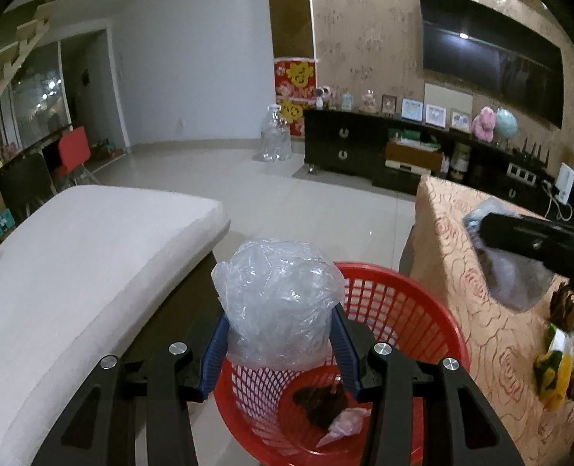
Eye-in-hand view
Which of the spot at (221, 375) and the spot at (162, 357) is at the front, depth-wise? The spot at (162, 357)
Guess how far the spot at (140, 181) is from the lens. 177.5cm
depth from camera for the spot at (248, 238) 105.3cm
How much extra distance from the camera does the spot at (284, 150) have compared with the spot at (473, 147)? 79.8cm
